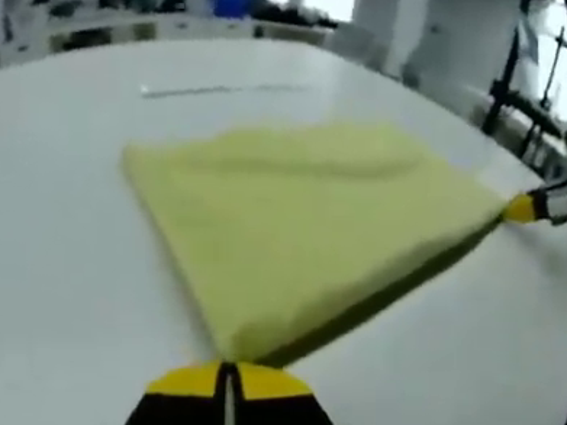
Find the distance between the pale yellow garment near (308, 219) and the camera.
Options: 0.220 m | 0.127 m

0.220 m

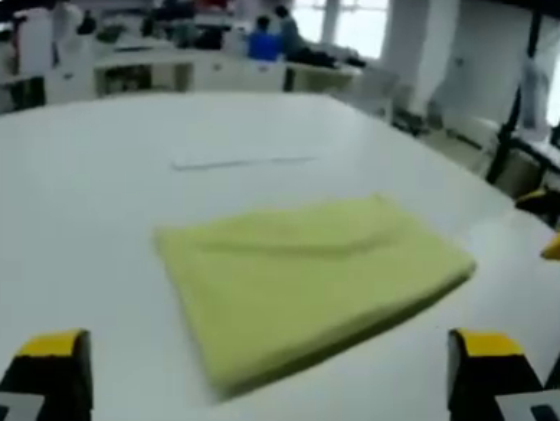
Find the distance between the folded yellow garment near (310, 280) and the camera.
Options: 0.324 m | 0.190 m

0.324 m

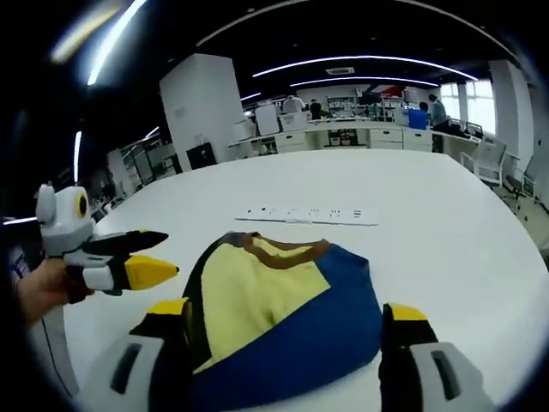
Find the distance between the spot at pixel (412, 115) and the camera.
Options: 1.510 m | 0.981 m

1.510 m

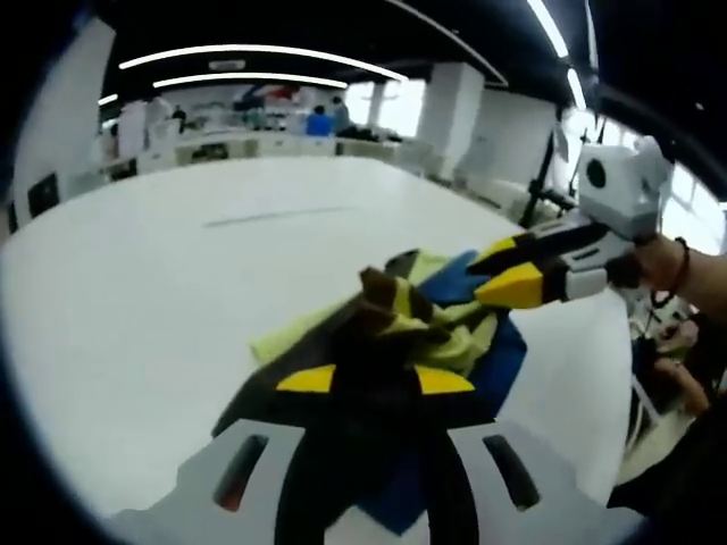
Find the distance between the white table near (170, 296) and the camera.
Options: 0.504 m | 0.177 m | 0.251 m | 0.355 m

0.177 m

